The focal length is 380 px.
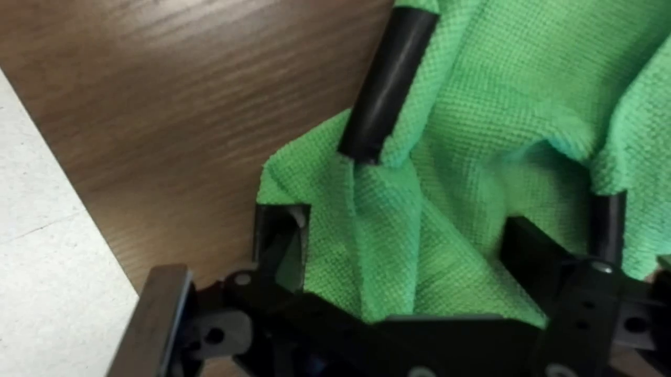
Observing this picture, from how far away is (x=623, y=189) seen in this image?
140 mm

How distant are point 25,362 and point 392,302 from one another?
47.58 inches

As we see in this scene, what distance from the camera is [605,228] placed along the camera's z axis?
0.472 feet

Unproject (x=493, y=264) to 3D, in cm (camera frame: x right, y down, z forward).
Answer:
(6.5, 3.1, 16.1)

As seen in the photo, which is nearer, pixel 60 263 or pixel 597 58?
pixel 597 58

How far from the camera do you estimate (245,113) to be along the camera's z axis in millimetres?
152

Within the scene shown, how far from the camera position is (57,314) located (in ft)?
3.071

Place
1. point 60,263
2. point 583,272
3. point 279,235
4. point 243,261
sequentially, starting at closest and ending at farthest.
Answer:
1. point 583,272
2. point 279,235
3. point 243,261
4. point 60,263

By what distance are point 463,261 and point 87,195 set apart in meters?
0.157

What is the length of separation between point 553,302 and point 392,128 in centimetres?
8.0

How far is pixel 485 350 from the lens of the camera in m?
0.085

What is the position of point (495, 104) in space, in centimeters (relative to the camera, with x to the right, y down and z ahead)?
(5.8, -3.2, 14.2)

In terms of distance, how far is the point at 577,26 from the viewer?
5.68 inches

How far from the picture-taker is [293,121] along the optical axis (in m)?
0.154

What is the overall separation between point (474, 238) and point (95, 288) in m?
1.018

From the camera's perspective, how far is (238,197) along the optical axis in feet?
0.529

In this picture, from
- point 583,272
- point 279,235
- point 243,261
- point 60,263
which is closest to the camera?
point 583,272

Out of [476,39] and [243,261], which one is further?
[243,261]

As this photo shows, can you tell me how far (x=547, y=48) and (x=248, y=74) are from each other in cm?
11.4

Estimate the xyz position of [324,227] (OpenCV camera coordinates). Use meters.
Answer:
(-0.006, 0.015, 0.158)

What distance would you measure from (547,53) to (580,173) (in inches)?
1.92

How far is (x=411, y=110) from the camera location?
0.141 m

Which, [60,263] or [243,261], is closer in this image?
[243,261]
